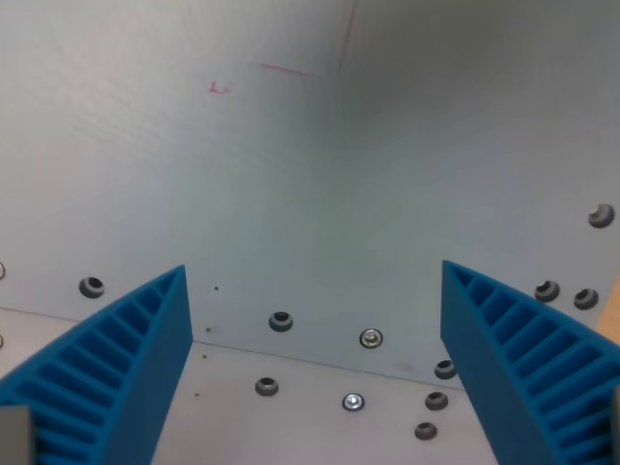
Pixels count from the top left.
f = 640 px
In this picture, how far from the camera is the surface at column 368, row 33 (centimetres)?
40.0
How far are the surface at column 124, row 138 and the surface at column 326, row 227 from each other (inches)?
5.9
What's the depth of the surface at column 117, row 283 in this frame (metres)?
0.467
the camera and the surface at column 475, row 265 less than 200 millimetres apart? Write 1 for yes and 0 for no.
0
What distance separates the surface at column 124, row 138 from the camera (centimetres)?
42.5
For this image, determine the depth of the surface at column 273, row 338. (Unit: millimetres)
486
